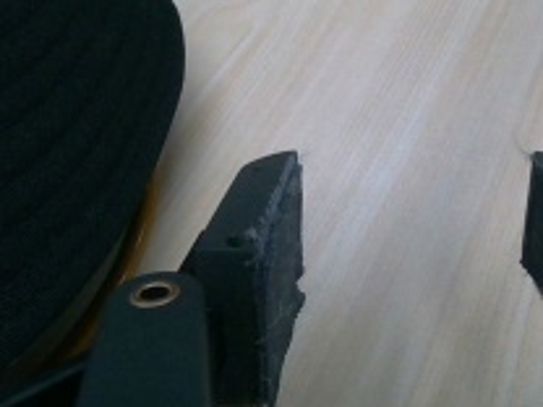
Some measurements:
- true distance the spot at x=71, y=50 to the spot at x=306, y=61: 0.097 m
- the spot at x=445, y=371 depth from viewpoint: 0.152 m
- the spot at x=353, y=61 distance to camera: 0.227 m
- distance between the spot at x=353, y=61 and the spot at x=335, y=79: 0.012 m
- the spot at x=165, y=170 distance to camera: 0.220 m
